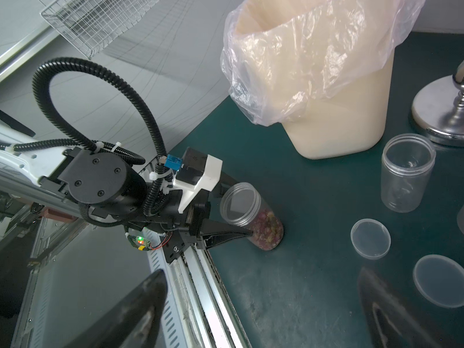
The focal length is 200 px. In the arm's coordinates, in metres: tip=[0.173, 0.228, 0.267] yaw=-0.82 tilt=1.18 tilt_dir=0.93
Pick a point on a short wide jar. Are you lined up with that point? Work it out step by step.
Short wide jar: at (251, 216)
Spot straight below the gripper: (333, 319)
Error right in the image: about -0.072 m
Error up in the image: about 0.106 m
Image right, in the arm's axes = (cos(yaw), sin(yaw)) = (cos(-0.82), sin(-0.82)) = (0.682, -0.731)
Image up, in the arm's axes = (-sin(yaw), cos(yaw)) = (0.731, 0.682)
Move = error right * image right + error up * image up = -0.072 * (0.682, -0.731) + 0.106 * (0.731, 0.682) = (0.028, 0.125) m
New position = tip + move = (0.173, 0.228) + (0.028, 0.125) = (0.201, 0.353) m
Length of the move = sqrt(0.028^2 + 0.125^2) = 0.128 m
Lined up (within 0.02 m)? 0.128 >= 0.02, so no
